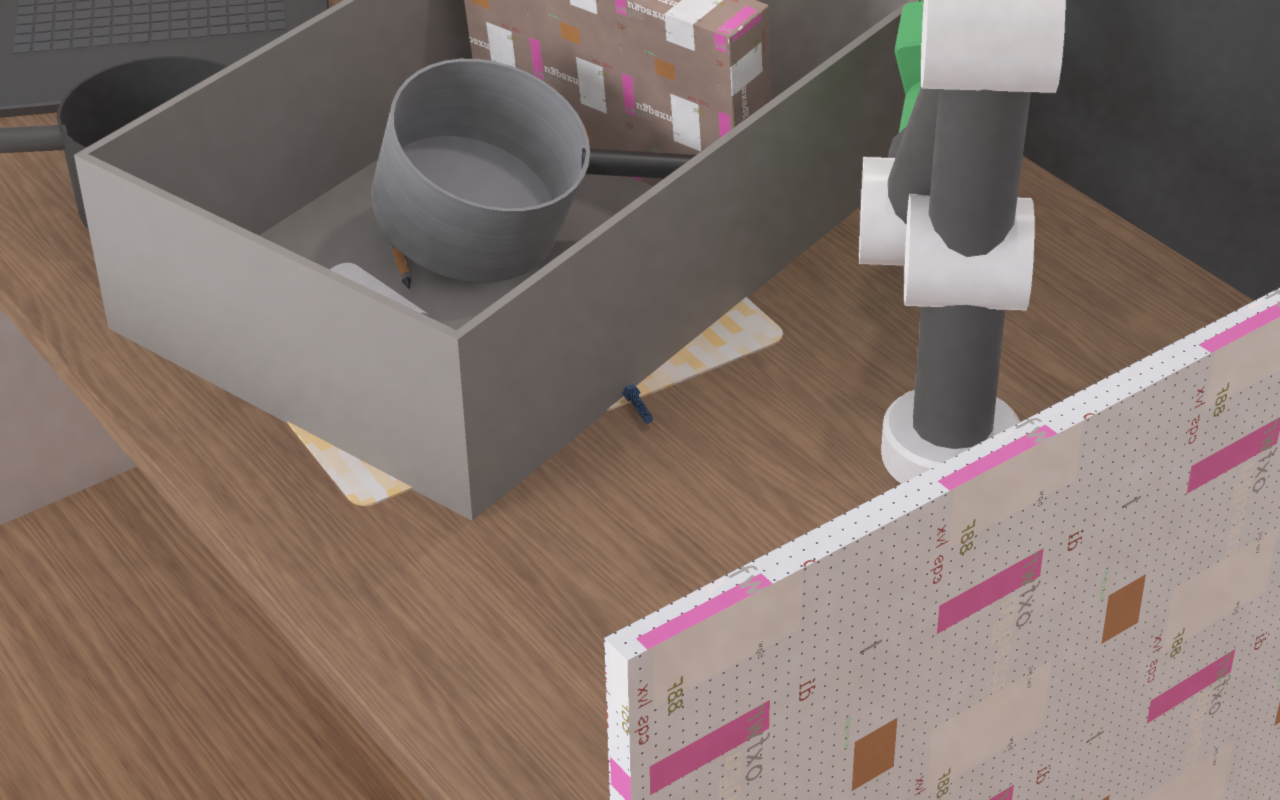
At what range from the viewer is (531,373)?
1724mm

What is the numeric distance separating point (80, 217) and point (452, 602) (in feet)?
1.990

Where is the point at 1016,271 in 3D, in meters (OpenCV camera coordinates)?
(0.263, -0.090, 1.625)

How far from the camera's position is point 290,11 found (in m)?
2.318

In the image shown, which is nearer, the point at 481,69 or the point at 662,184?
the point at 662,184

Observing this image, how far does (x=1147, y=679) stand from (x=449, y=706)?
468 mm

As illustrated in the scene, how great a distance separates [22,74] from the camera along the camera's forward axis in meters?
2.230

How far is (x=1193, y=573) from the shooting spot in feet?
4.900

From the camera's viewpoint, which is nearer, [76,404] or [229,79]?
[229,79]

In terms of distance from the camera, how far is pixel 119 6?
233.1cm

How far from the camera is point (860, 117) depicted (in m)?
1.990

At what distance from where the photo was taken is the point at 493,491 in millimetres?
1744

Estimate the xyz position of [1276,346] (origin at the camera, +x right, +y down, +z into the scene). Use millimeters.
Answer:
(385, -32, 1409)

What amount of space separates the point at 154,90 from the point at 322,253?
0.801 ft

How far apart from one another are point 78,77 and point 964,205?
39.51 inches

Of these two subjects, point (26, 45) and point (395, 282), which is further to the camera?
point (26, 45)

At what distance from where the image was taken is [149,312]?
1.876m

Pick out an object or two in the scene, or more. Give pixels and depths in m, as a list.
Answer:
- box [637,64]: 1.995 m
